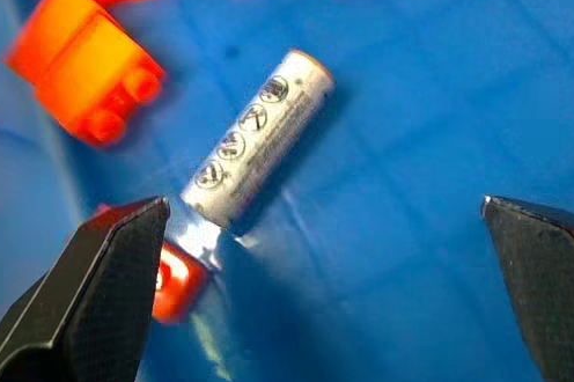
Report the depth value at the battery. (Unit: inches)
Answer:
4.4 in or so.
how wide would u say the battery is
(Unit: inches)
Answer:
It measures about 0.6 in.
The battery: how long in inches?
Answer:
I make the battery about 1.9 in.
